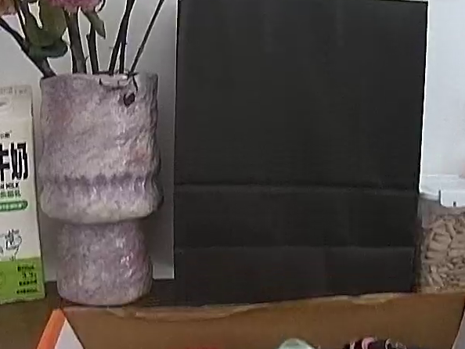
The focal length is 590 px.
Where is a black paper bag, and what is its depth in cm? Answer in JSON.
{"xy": [297, 146], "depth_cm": 59.3}
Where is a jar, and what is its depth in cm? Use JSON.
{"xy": [454, 237], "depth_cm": 65.0}
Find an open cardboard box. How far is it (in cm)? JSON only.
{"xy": [266, 314], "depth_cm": 44.3}
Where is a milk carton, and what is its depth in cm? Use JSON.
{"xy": [6, 200], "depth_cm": 56.8}
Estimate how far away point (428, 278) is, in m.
0.66
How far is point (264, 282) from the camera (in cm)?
62.1
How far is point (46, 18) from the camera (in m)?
0.51
